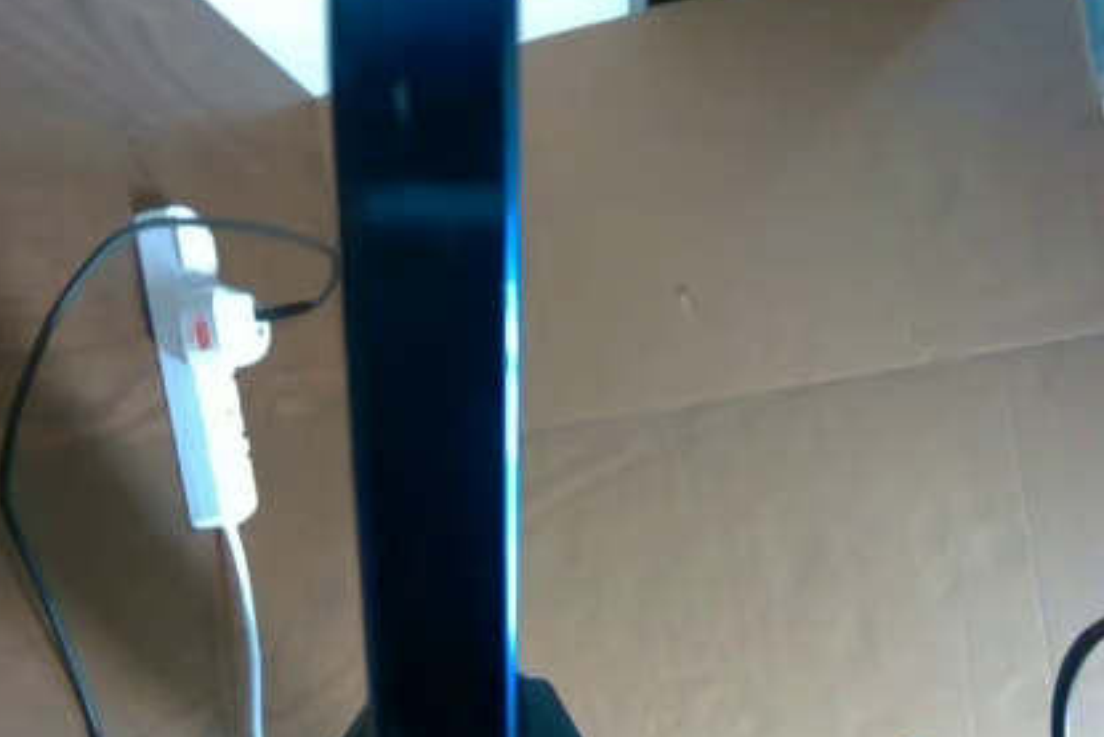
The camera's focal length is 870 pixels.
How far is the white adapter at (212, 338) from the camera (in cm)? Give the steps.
Physical span ≈ 19.4 cm
Edges: (191, 226), (246, 516)
Span in the image = sqrt((246 - 191)^2 + (516 - 226)^2) = 295 px
Distance = focal length * physical span / span in the image = 870 * 19.4 / 295 = 57.2 cm
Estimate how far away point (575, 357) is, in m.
0.940
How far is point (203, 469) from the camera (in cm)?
54.9
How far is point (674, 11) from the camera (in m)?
0.888
